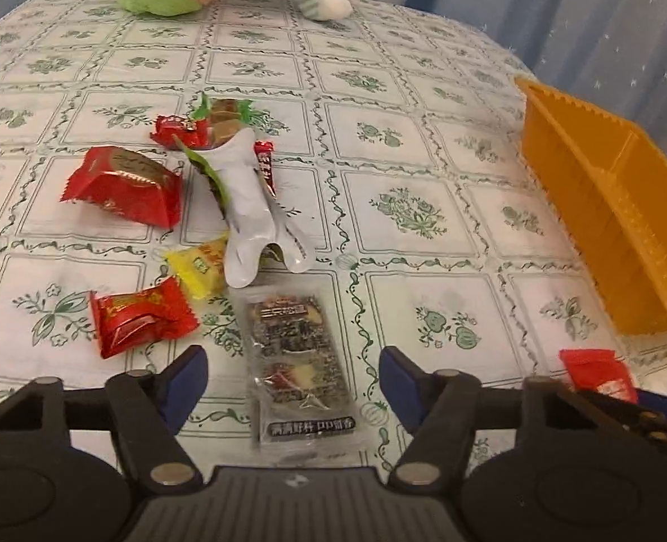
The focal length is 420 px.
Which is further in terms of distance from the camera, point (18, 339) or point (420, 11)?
point (420, 11)

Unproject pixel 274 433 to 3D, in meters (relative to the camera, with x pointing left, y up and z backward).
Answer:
(0.021, -0.060, -0.146)

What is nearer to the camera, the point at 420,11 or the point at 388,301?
the point at 388,301

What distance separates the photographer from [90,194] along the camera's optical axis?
182 mm

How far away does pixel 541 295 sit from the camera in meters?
0.251

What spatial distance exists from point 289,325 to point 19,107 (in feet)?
0.937

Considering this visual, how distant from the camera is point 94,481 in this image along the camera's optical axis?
52 mm

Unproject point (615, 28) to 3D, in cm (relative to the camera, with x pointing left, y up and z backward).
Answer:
(-61.1, 49.1, -62.4)

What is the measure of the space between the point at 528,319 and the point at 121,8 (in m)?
0.545

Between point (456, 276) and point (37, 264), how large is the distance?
234 millimetres

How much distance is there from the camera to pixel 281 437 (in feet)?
0.479

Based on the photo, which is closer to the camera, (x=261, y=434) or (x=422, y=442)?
(x=422, y=442)

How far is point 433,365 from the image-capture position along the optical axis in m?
0.202

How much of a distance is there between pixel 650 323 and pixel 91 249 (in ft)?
1.132

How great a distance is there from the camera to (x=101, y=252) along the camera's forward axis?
0.636 ft

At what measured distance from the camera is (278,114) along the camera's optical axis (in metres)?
0.306

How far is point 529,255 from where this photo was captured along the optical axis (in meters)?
0.272

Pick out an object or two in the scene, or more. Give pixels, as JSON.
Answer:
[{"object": "clear-wrapped dark snack bar", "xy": [299, 369]}]
